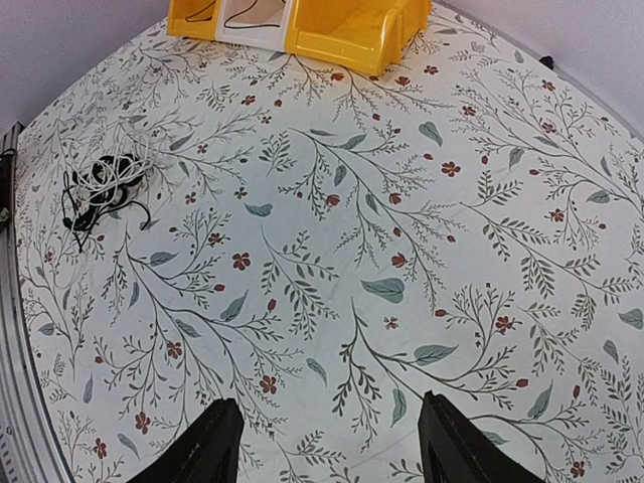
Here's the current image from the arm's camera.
### Depth of point (x=115, y=213) from the viewer?
33.2 cm from the camera.

### Let me know the depth of point (x=360, y=277).
I'd estimate 26.2 cm.

### Point (x=488, y=85): less than 14 cm from camera?
No

### Taking depth into account, what's the distance between point (x=360, y=277) and point (x=115, y=213)?
It's about 27.5 cm.

### What is the distance between the camera and point (x=343, y=160)?
Maybe 31.0 cm.

### Give me the depth of point (x=399, y=52).
Looks like 34.6 cm.

### How far is point (x=398, y=304) from me, looking through this camera?
Close to 24.9 cm.

